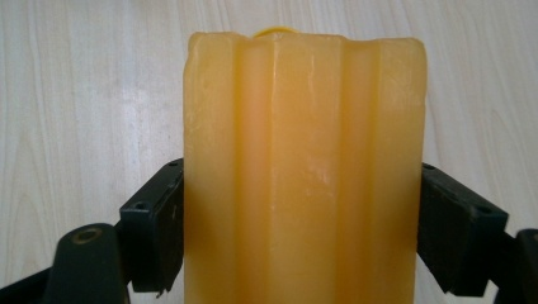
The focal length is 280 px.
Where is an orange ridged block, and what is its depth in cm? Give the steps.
Position in the image: (303, 170)
Edges: (184, 166), (420, 166)
Size in the image = 420 - 184 = 236 px
Real size: about 6.7 cm
Depth = focal length * real size / size in the image = 280 * 6.7 / 236 = 7.9 cm
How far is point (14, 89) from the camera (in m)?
0.202
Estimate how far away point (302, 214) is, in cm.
7.5
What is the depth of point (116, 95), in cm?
20.6
